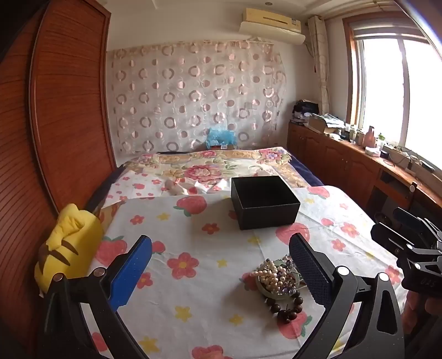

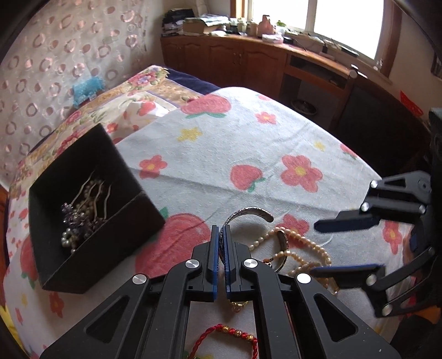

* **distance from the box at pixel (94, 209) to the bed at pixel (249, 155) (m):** 0.18
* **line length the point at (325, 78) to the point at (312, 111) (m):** 0.50
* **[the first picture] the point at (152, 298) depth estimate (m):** 0.20
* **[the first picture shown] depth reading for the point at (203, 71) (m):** 1.69
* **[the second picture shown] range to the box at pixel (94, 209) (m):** 0.14
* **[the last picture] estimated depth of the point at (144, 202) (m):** 0.11
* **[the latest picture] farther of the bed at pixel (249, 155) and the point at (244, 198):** bed at pixel (249, 155)
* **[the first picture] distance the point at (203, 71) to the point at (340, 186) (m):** 1.97
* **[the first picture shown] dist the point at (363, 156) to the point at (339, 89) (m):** 1.08
